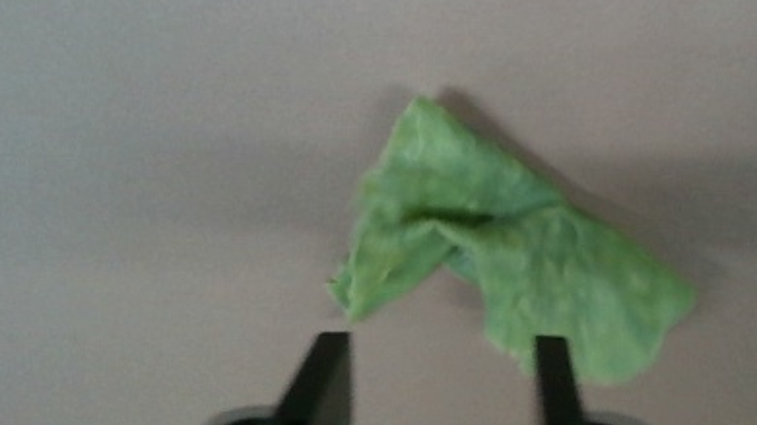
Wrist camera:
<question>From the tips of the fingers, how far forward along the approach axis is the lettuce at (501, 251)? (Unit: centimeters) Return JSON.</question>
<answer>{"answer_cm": 8.1}</answer>
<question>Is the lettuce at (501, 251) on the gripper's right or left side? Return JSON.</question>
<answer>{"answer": "right"}</answer>
